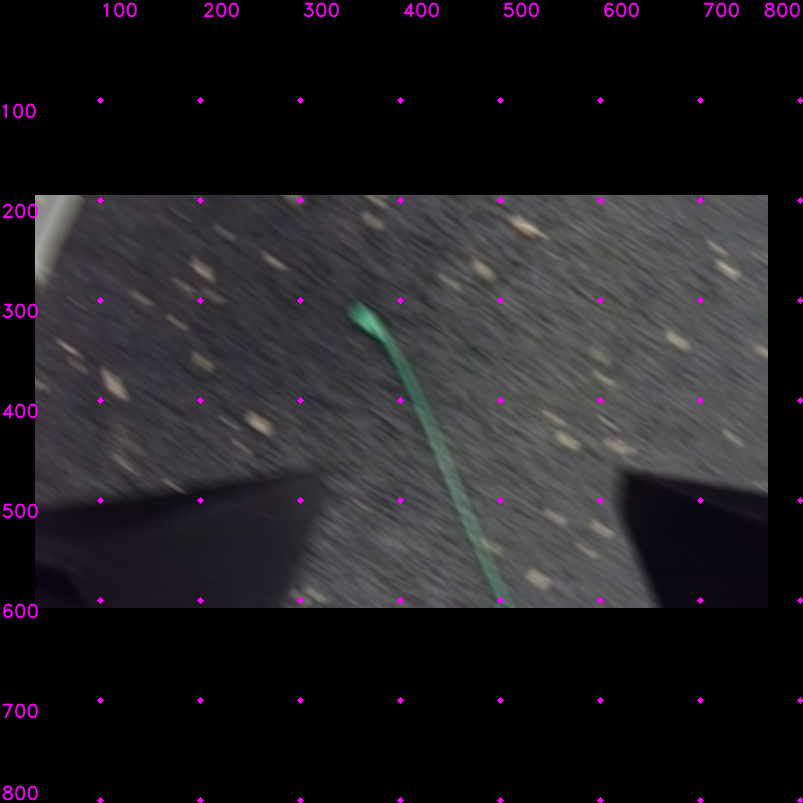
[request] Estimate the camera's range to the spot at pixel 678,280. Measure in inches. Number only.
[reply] 6.7
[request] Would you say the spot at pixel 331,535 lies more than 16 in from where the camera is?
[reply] No
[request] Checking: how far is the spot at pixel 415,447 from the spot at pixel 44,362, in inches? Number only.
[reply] 6.1
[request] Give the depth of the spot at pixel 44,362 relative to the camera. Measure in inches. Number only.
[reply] 6.6
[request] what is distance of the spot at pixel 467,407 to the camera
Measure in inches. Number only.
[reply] 7.0
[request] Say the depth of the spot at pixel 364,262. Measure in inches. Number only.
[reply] 6.6
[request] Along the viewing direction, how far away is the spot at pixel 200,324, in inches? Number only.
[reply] 6.6
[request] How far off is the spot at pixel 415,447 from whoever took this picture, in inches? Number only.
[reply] 7.0
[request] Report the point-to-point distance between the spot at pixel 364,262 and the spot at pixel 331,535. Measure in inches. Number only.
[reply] 3.9
